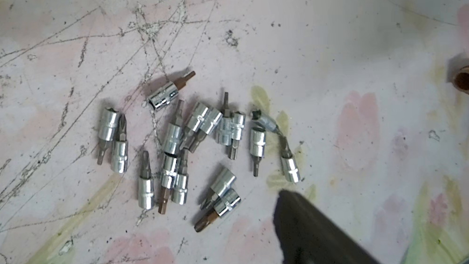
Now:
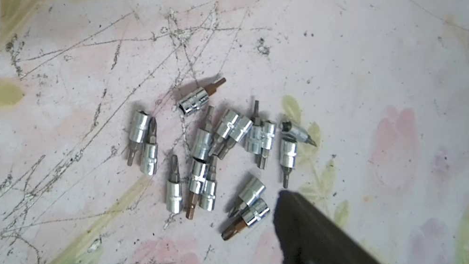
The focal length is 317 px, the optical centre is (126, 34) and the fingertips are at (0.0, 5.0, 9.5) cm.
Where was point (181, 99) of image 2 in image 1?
[151, 95]
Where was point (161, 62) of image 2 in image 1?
[130, 57]
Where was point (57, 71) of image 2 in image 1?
[21, 71]
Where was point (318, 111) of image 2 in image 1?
[286, 99]
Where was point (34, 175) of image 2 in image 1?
out of view
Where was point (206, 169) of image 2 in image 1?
[178, 163]
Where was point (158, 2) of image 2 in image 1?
out of view
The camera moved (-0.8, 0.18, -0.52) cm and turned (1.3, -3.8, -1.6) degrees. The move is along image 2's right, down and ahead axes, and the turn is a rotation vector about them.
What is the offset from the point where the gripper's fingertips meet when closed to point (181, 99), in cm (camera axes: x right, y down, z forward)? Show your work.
In image 1: (151, 95)
Lens distortion: small, but non-square pixels can throw off triangulation
Estimated depth ≈ 21.1 cm
Right of the camera ≈ 3.7 cm
Down from the camera ≈ 4.1 cm
Offset = (right, down, depth) - fingertips = (3.7, 4.1, 21.1) - (0.0, 5.0, 9.5) = (3.7, -0.9, 11.6) cm
If I closed now, would that point be between the fingertips? no
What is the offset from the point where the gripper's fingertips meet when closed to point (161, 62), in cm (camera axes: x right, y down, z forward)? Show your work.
In image 1: (130, 57)
Lens distortion: small
Without the rotation = (130, 57) rotated by (-1.3, 3.8, 1.6) degrees = (150, 65)
Parallax in x = 150 - 161 = -11 px
Pixels from centre = 150 - 126 = 24 px
Depth = (focal length · move right - pixels from centre · move ahead) / parallax = (317 · (-0.8) - 24 · (-0.52)) / (-11) = (-253.6 - (-12.48)) / (-11) = -241.12 / (-11) = 21.9 cm
Right of the camera = (x - centre x) · depth / focal length = (161 - 126) · 21.9 / 317 = 2.4 cm
Down from the camera = (y - centre y) · depth / focal length = (62 - 34) · 21.9 / 317 = 1.9 cm
Offset = (right, down, depth) - fingertips = (2.4, 1.9, 21.9) - (0.0, 5.0, 9.5) = (2.4, -3.1, 12.4) cm
If I closed now, would that point be between the fingertips? no
